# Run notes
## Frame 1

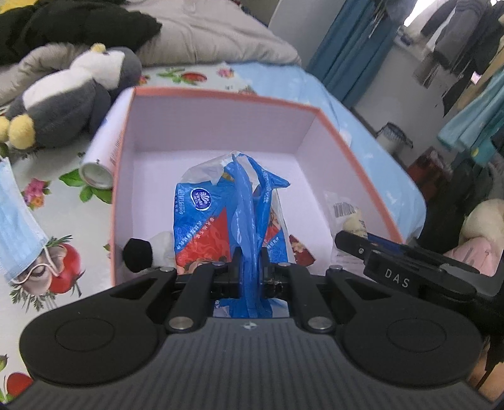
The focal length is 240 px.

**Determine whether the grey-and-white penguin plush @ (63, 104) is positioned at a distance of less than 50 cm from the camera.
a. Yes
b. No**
a. Yes

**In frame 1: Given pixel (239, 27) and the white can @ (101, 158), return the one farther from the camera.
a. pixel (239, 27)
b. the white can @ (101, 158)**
a. pixel (239, 27)

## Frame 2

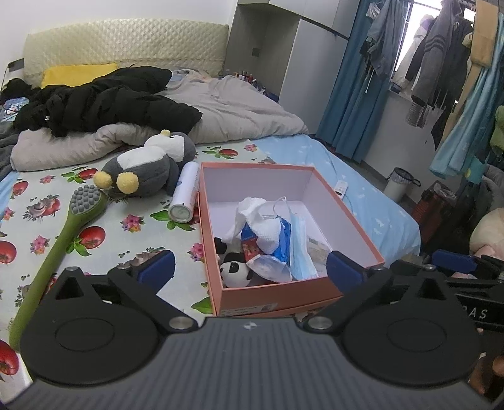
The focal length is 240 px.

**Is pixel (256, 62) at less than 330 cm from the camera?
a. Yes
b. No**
a. Yes

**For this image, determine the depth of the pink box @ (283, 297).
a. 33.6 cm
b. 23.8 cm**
a. 33.6 cm

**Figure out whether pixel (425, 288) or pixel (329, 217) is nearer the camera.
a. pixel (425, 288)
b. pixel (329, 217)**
a. pixel (425, 288)

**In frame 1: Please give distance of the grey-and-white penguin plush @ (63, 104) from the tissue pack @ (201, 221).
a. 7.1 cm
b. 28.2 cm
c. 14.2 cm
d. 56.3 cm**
b. 28.2 cm

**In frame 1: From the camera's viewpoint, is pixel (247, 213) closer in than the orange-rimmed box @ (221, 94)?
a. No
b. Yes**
b. Yes

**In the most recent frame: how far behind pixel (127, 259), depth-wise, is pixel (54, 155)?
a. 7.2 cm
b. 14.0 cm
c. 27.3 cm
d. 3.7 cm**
b. 14.0 cm

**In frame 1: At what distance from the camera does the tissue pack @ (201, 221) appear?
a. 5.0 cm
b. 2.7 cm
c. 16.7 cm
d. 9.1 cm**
c. 16.7 cm

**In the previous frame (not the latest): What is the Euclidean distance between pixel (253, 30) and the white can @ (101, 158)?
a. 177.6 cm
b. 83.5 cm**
b. 83.5 cm

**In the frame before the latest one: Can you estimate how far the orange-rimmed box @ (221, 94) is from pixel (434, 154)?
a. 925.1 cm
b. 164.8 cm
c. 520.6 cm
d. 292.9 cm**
b. 164.8 cm

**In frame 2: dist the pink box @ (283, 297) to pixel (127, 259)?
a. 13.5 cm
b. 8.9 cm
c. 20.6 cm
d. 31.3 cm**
d. 31.3 cm

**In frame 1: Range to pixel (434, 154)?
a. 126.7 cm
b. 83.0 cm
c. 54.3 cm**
a. 126.7 cm

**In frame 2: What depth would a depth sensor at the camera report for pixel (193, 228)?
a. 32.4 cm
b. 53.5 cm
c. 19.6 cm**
b. 53.5 cm

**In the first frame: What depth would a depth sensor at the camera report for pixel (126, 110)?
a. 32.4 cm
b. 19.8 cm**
a. 32.4 cm

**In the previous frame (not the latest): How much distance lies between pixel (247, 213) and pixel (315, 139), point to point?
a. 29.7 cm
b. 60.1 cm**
a. 29.7 cm

